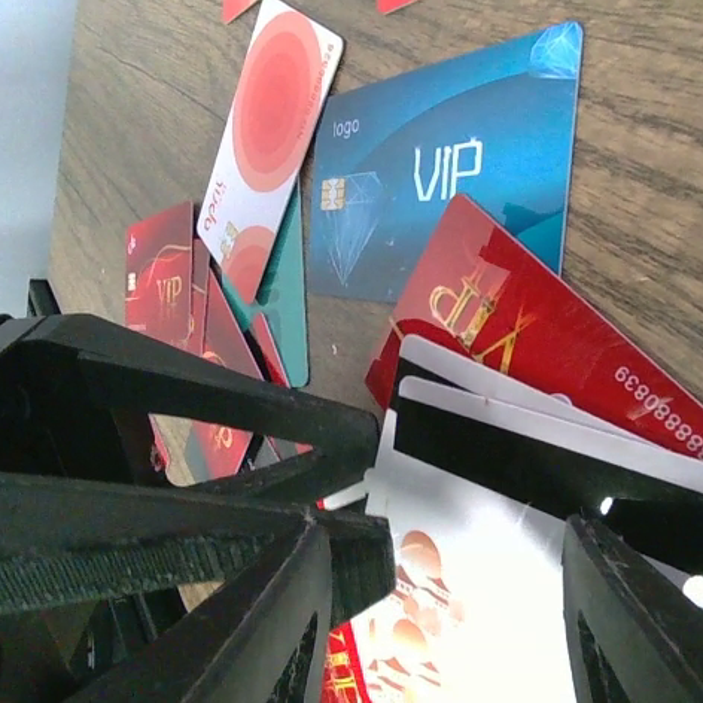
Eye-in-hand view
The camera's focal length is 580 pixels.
Compared with panning left, does panning the camera right carry less or more chance of the red VIP card at 481,300 blocking the middle of the view?
more
If you index the photo as a matrix with rows counted from the top, does the blue VIP card at 478,122 sit in an earlier row than the red VIP card at 481,300?
yes
Which way must the camera pan, right or left, for the blue VIP card at 478,122 to leave the frame without ever passing the middle?
left
After a vertical flip of this frame, where would the red VIP card at 481,300 appear: left or right?
right
